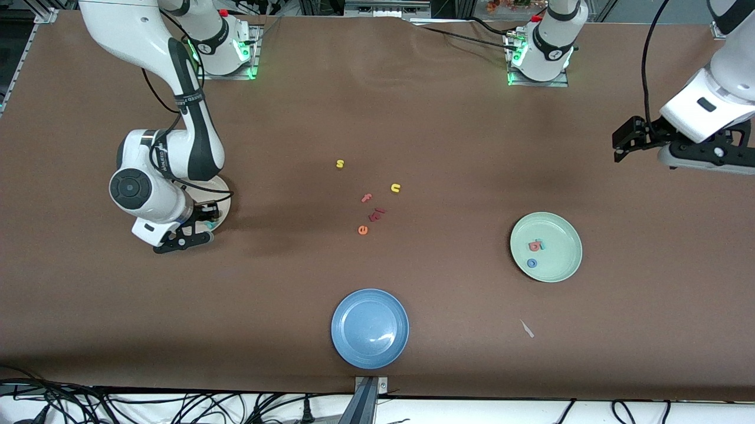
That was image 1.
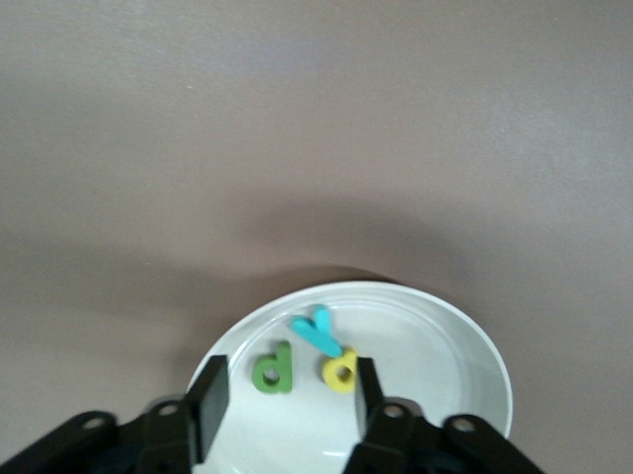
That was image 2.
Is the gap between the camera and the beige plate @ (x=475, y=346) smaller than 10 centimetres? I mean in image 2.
no
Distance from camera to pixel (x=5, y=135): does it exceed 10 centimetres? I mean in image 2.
yes
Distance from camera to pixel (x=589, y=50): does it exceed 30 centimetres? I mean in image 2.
no
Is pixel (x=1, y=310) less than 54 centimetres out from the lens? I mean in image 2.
yes
